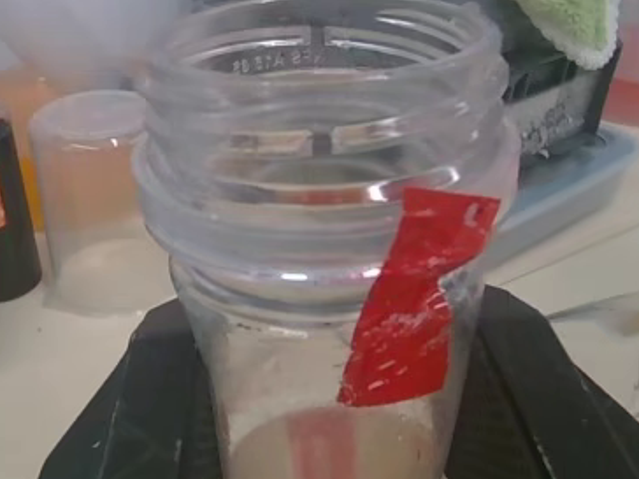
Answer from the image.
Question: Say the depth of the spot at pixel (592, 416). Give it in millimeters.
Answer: 65 mm

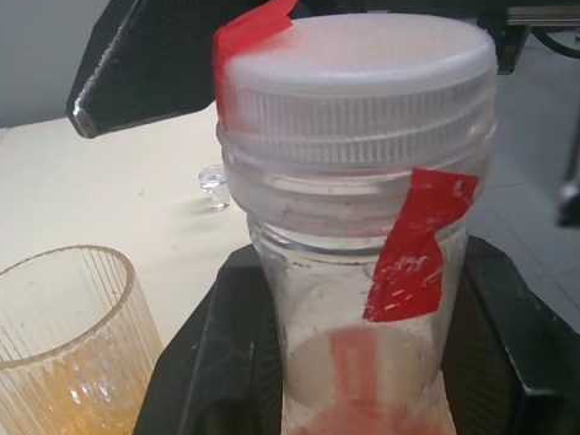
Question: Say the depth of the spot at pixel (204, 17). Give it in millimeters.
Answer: 89 mm

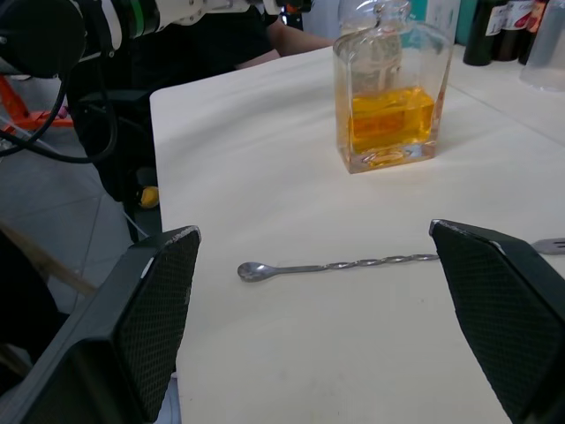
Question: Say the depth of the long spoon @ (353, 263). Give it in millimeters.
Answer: 263 mm

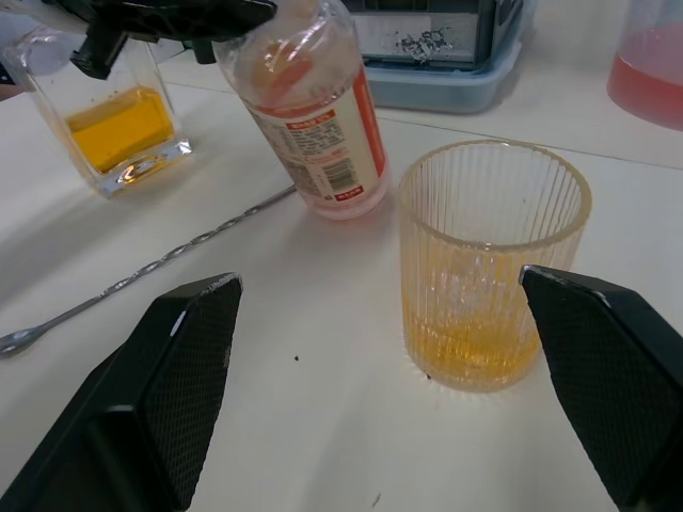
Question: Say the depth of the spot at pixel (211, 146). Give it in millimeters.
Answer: 393 mm

